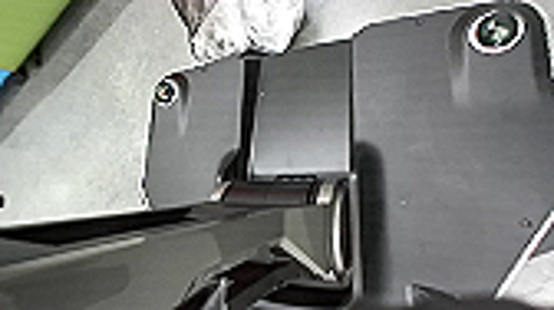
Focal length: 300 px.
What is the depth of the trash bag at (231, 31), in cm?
69.6
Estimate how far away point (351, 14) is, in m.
0.726
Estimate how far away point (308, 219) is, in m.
0.310
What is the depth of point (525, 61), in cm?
34.9
